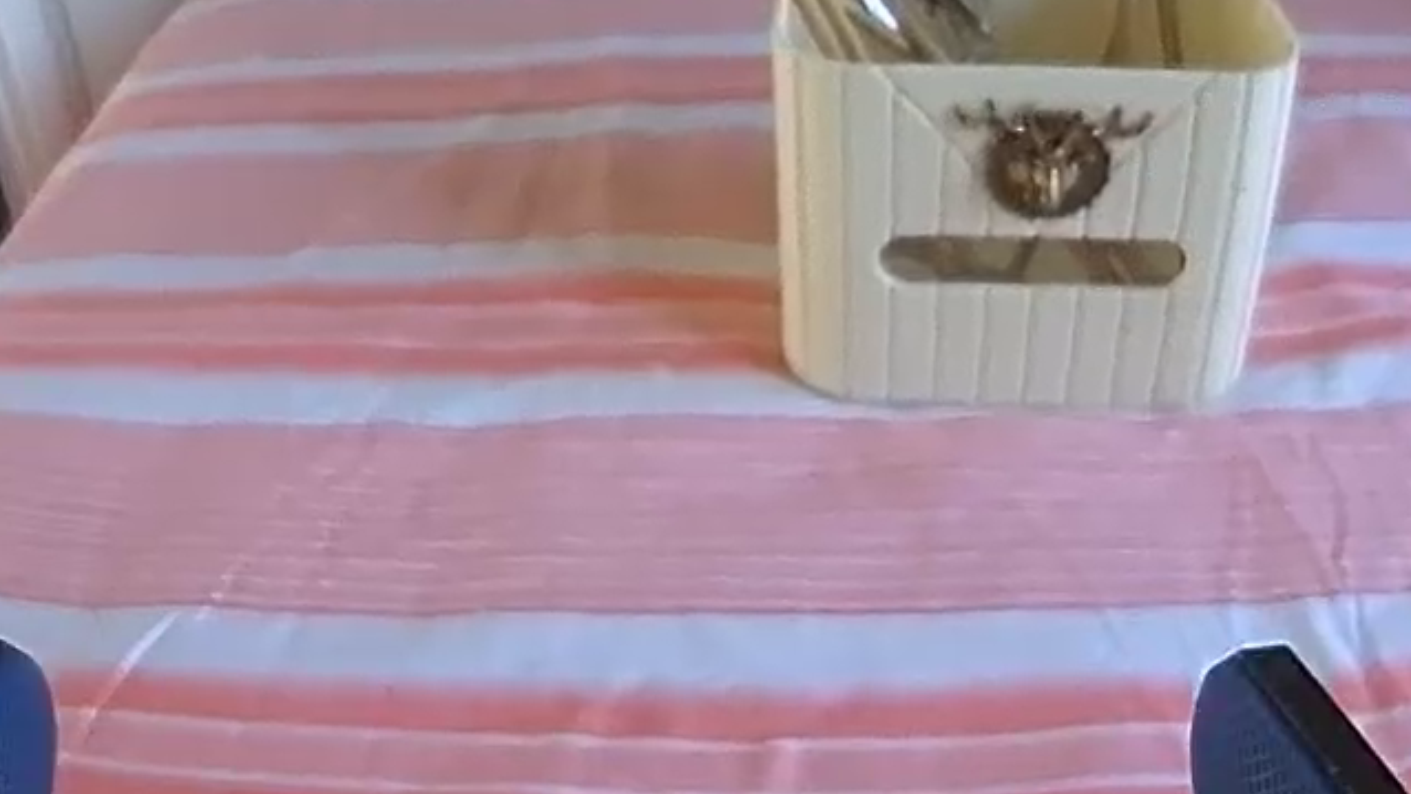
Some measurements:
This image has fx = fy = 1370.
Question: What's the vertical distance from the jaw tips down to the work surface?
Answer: 19.3 centimeters

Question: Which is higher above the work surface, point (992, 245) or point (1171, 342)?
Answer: point (992, 245)

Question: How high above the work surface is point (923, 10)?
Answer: 9.4 centimeters

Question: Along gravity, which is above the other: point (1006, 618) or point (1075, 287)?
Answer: point (1075, 287)

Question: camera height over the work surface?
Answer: 29.5 centimeters

